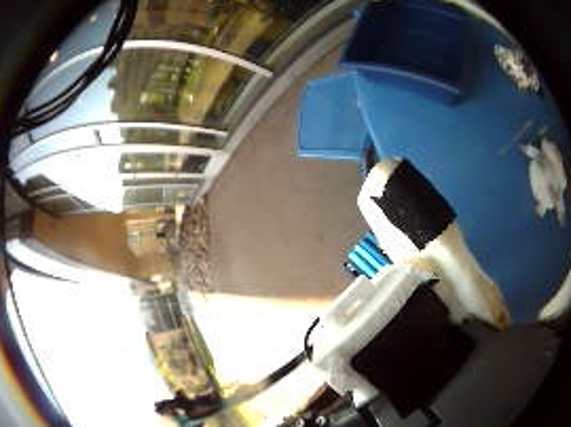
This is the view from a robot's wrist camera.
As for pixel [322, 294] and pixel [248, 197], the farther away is pixel [248, 197].
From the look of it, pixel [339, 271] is 3.9 feet from the camera.
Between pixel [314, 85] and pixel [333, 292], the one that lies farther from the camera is pixel [333, 292].
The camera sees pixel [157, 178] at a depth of 9.2 feet.
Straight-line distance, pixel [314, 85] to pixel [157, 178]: 11.5 feet.
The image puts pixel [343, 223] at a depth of 3.8 feet.
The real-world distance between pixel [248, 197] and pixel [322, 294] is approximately 5.1 feet.
